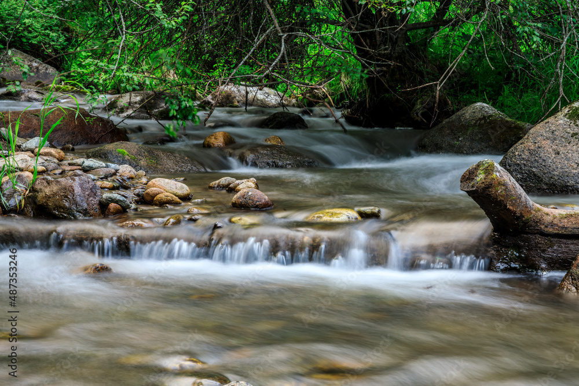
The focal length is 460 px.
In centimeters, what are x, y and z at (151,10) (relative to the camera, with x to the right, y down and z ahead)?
(-152, -202, 504)

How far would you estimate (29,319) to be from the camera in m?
2.34

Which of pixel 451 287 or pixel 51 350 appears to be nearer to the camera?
pixel 51 350

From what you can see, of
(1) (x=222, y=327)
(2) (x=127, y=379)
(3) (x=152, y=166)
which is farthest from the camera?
(3) (x=152, y=166)

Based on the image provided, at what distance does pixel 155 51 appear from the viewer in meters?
5.40

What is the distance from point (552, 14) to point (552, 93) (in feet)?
4.58

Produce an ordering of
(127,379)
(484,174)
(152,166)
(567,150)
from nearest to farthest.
(127,379) < (484,174) < (567,150) < (152,166)

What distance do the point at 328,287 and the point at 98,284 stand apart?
1.50 m

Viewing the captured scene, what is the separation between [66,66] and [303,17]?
10.8m

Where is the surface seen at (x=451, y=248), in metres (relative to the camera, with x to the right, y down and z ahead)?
(1.18, 0.41, 3.34)

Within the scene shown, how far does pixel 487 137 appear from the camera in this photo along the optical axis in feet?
23.2

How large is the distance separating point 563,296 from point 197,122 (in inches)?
114

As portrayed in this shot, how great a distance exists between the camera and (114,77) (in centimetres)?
454

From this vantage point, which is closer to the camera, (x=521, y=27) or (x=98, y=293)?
(x=98, y=293)

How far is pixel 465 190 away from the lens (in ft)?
9.21

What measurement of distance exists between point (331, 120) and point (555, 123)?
6.41 metres

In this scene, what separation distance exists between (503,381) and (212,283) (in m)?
1.87

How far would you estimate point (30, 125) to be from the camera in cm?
763

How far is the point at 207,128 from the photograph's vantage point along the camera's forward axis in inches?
372

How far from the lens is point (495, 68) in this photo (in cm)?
825

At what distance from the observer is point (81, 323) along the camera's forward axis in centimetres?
231

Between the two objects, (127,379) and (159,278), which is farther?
(159,278)

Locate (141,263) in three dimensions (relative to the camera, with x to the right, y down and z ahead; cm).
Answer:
(-112, 53, 346)
